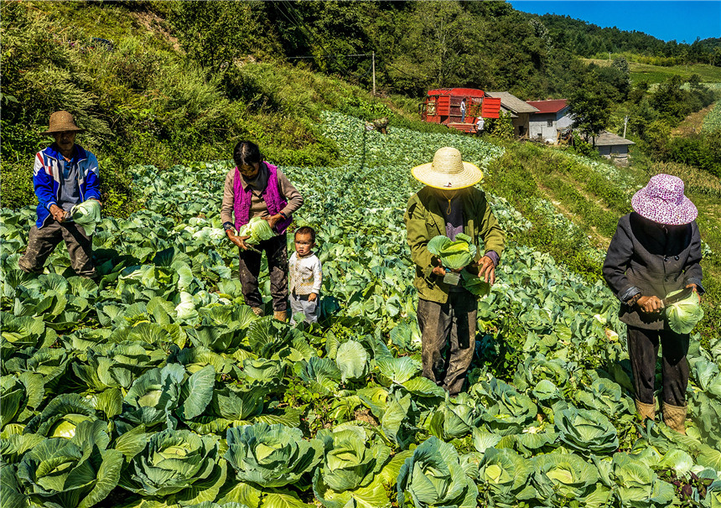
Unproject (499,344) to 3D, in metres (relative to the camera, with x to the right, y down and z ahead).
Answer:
(1.31, 0.86, 4.26)

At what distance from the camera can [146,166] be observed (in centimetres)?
951

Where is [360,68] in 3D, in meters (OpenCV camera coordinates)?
(-0.04, -17.36, 42.16)

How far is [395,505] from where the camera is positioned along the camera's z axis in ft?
8.44

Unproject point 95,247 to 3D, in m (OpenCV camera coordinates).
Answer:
(-3.00, -0.07, 5.09)

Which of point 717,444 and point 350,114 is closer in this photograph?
point 717,444

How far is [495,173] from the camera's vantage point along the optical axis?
1708 cm

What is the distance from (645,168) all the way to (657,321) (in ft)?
122

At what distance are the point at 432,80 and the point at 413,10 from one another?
13832 millimetres

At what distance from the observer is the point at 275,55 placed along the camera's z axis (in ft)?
108

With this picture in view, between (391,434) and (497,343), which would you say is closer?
(391,434)

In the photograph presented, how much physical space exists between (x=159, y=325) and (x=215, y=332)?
39 centimetres

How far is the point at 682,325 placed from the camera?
2.97 metres

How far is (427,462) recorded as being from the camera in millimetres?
2369

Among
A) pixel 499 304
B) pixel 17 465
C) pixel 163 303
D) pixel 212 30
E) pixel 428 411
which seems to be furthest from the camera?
pixel 212 30

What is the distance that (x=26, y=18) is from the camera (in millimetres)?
10102

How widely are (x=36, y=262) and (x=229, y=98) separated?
14.6 meters

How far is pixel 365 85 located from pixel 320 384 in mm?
42251

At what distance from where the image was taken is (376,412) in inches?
118

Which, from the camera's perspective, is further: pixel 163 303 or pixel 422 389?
pixel 163 303

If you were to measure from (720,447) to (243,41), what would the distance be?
17451mm

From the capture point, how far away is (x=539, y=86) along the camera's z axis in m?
67.8

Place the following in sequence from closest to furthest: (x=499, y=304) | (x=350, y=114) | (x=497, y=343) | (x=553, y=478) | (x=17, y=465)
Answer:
1. (x=17, y=465)
2. (x=553, y=478)
3. (x=497, y=343)
4. (x=499, y=304)
5. (x=350, y=114)
